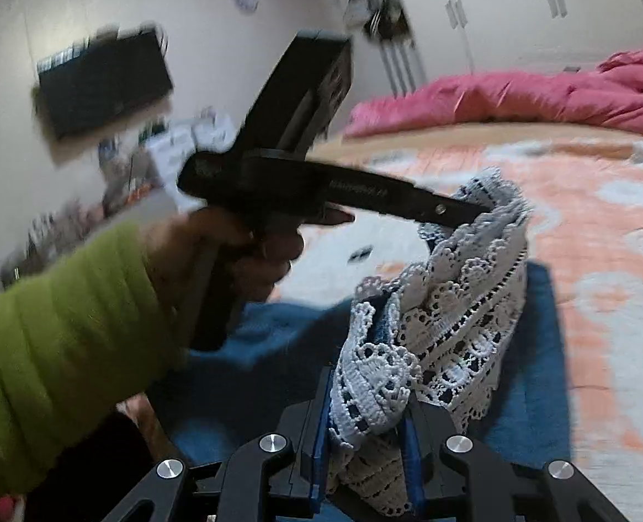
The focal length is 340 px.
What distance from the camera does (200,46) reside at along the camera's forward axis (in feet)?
6.42

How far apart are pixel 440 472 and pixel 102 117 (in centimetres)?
204.7

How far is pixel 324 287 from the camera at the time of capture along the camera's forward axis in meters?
0.38

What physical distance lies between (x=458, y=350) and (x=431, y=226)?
0.11m

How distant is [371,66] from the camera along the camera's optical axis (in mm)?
3120

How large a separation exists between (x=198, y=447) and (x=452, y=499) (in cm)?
22.1

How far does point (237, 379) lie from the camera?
0.27m

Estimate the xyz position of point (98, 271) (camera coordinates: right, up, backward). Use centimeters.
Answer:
(-15.7, -0.3, -20.0)

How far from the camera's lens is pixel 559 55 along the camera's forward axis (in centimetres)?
166.4

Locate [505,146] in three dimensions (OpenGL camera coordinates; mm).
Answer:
(359, 242, -582)

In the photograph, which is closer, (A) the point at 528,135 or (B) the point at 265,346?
(B) the point at 265,346

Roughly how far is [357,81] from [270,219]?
3.69 meters

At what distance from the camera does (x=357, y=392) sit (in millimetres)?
96

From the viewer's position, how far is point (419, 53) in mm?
2767

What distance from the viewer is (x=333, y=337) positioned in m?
0.26

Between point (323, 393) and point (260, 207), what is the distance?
119 mm

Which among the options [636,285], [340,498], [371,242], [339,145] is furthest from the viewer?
[339,145]

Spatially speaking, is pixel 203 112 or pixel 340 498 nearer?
pixel 340 498

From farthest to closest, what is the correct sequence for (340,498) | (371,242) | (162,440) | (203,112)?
(203,112) > (371,242) > (162,440) > (340,498)

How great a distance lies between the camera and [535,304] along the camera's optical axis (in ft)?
0.70

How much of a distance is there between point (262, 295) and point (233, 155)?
0.305 ft

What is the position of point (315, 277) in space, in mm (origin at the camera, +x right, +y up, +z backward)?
(-7, -20, -404)

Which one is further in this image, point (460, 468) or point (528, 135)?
point (528, 135)
